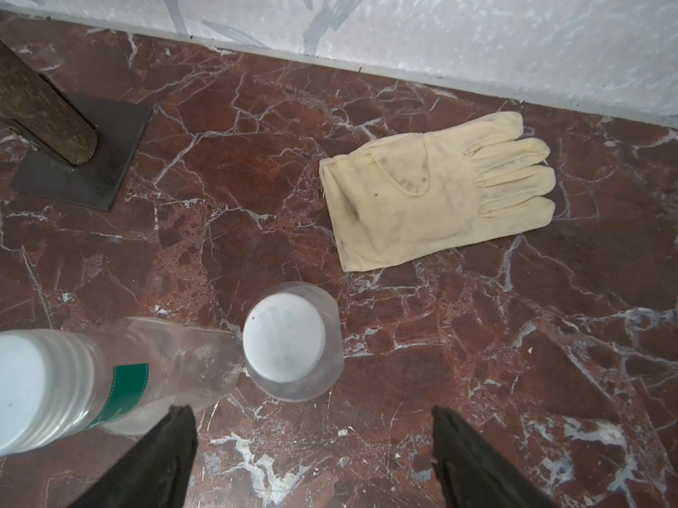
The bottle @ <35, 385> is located 9.6 cm from the end effector's fingertips.
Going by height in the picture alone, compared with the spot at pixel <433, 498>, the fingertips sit higher.
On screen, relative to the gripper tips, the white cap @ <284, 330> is higher.
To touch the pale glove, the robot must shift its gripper 15.6 cm to the right, 0.9 cm up and 25.9 cm forward.
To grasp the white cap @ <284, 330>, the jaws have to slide left.
